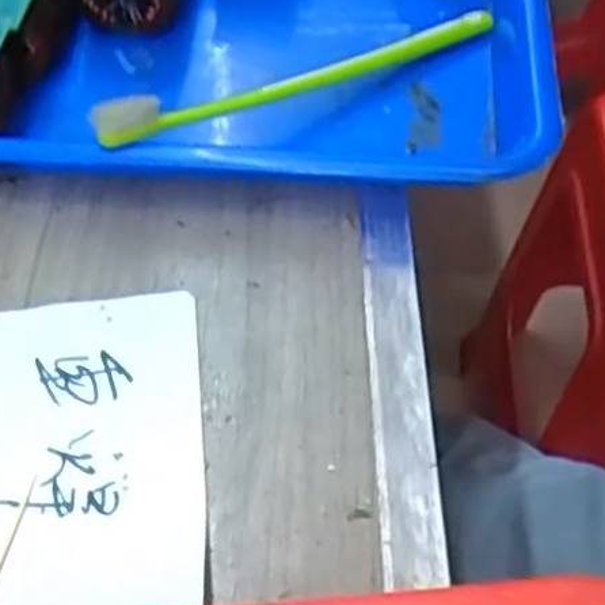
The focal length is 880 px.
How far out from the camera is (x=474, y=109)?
38.2 centimetres

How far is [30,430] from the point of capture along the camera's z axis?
0.987 ft

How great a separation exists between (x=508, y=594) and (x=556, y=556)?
385 millimetres

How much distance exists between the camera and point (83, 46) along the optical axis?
0.420 metres

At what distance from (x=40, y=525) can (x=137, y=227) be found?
0.128 m

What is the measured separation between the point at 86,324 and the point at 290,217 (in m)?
0.092

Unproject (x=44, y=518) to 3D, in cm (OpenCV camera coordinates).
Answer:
(-8.3, 6.9, 28.3)

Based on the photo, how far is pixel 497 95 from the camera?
15.54 inches

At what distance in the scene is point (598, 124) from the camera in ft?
2.551

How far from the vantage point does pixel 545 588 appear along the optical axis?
22.9 cm

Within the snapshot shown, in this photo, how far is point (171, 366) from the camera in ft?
1.029

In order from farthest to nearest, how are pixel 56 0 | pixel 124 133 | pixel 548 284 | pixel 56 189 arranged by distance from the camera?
pixel 548 284 > pixel 56 0 > pixel 56 189 > pixel 124 133

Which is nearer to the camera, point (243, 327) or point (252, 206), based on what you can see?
point (243, 327)

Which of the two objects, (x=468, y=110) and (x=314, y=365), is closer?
(x=314, y=365)

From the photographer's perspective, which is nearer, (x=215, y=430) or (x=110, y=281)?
(x=215, y=430)

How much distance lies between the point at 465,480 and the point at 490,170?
377mm

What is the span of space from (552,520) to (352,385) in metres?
0.355

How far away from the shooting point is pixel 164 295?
1.088ft

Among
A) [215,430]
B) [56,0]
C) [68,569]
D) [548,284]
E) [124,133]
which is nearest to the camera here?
[68,569]

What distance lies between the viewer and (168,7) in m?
0.429

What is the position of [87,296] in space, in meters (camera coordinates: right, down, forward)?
(-0.083, -0.002, 0.336)

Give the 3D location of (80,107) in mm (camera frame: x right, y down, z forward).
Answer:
(-105, -93, 409)

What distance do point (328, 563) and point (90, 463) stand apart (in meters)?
0.085
